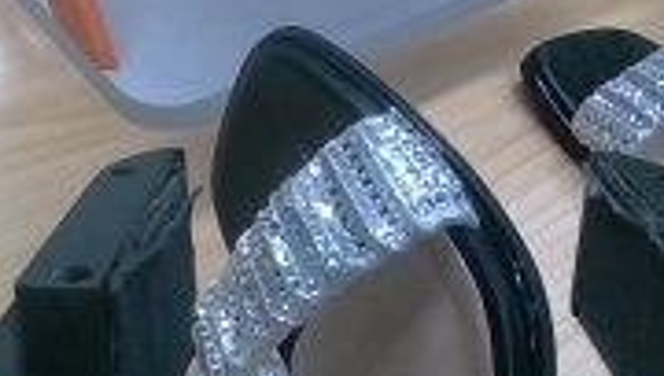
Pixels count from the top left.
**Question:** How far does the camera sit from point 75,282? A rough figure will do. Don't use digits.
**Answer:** Seventy-eight millimetres

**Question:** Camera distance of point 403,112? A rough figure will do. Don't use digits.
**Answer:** One hundred seventy-nine millimetres

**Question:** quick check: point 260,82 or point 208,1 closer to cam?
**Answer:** Point 260,82

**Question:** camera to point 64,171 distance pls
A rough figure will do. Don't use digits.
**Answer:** Two hundred seventy-nine millimetres

